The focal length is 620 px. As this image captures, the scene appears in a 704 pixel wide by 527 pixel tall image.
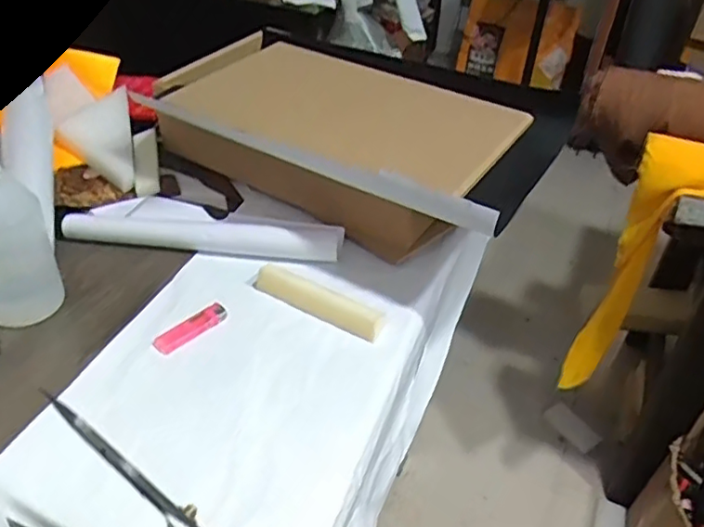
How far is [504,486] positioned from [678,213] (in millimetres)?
735

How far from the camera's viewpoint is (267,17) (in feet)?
4.555

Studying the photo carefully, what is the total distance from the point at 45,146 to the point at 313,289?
0.424 m

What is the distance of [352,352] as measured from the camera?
0.627 m

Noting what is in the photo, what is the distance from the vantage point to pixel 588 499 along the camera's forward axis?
1304 mm

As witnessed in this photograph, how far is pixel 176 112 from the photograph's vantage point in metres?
0.750

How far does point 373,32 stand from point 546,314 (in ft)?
3.003

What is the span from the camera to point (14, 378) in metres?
0.566

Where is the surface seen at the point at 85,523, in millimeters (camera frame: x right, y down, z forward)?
(-199, 194, 461)

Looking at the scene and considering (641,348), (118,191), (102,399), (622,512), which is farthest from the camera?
(641,348)

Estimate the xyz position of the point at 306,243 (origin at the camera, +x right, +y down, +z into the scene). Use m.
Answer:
(-0.052, -0.023, 0.709)

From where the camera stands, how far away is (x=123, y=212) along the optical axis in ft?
2.425

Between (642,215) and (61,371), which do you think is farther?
(642,215)

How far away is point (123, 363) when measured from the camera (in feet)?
1.932

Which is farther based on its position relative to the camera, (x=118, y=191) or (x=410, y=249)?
(x=118, y=191)

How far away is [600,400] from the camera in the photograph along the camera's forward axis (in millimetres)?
1433

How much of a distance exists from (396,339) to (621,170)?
0.631 m

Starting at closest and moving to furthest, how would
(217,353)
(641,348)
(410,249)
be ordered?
1. (217,353)
2. (410,249)
3. (641,348)

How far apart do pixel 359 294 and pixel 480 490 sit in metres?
0.832

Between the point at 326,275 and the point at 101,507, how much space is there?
32.7 cm

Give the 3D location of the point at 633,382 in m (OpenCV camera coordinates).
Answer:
(0.647, 0.274, 1.418)

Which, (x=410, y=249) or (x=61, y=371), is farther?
(x=410, y=249)

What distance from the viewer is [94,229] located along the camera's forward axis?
729mm
